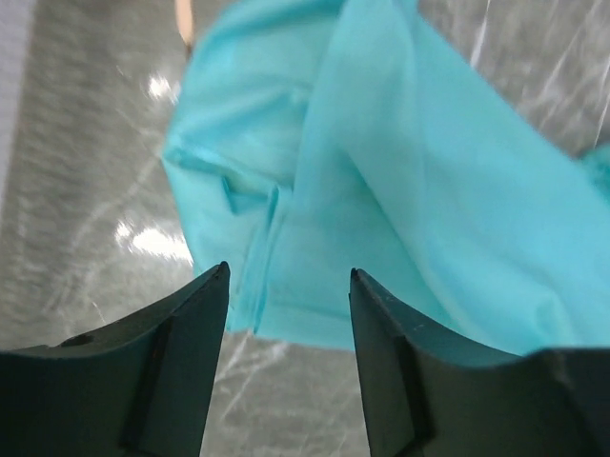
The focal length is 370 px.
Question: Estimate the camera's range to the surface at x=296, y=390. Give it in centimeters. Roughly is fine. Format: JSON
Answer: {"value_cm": 31}

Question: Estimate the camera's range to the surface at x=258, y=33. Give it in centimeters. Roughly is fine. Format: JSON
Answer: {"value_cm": 24}

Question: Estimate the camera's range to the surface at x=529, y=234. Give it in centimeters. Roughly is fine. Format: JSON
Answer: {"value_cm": 29}

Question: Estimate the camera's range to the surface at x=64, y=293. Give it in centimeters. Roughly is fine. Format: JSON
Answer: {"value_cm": 27}

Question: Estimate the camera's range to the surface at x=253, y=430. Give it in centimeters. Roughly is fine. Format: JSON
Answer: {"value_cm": 31}

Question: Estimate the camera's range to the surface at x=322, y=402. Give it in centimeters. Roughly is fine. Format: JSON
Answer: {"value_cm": 31}

